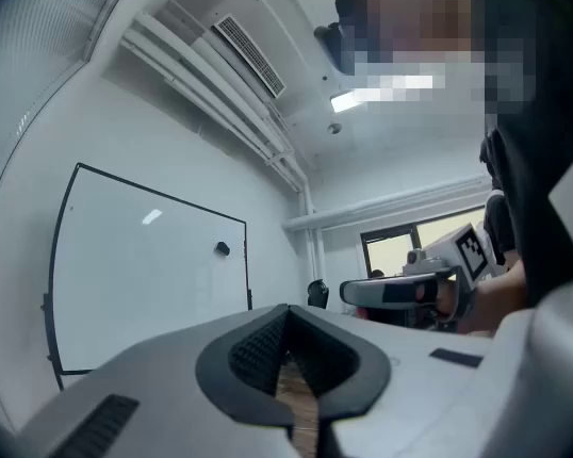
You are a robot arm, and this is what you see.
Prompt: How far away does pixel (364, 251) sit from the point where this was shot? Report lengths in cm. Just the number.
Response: 252

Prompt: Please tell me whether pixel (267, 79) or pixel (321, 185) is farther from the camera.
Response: pixel (321, 185)

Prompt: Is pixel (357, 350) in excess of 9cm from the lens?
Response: No

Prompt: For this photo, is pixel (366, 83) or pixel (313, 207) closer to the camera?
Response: pixel (366, 83)

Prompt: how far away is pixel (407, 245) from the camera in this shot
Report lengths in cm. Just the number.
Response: 240

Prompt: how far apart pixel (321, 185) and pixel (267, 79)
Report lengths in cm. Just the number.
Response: 195

